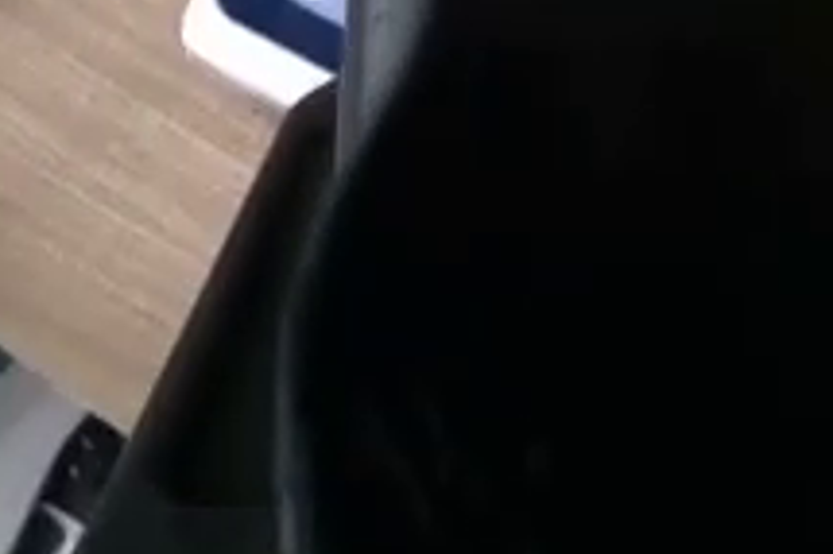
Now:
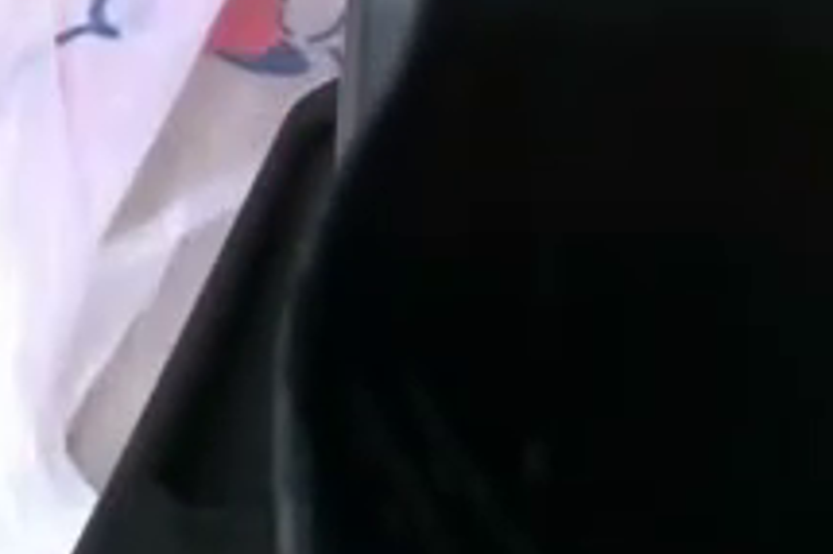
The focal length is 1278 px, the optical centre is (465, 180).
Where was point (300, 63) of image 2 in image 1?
out of view
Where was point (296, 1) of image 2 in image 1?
out of view
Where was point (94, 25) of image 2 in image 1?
out of view
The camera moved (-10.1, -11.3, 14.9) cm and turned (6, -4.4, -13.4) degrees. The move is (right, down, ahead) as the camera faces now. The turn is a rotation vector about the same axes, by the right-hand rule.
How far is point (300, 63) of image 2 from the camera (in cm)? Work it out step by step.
Same point in image 1: out of view, so can't triangulate
Estimated depth ~ 27.0 cm
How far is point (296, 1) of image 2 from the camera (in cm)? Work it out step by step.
Same point in image 1: out of view, so can't triangulate
Estimated depth ~ 27.0 cm
